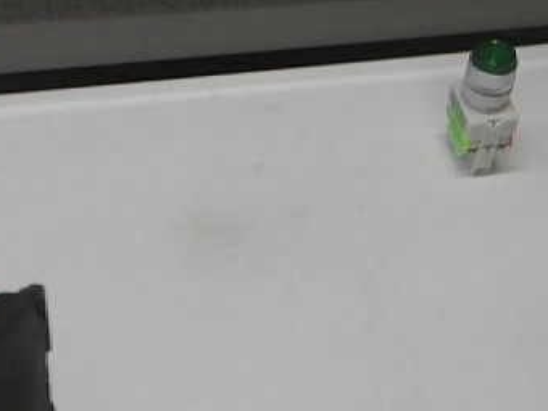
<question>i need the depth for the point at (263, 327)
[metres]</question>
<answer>I'd estimate 0.403m.</answer>
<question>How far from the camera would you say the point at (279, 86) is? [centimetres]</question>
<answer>The camera is 52.0cm from the point at (279, 86).</answer>
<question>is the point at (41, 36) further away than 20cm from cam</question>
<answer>Yes</answer>
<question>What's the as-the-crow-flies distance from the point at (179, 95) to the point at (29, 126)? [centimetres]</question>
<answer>9.3cm or so.</answer>
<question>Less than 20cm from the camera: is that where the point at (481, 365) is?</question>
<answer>No</answer>
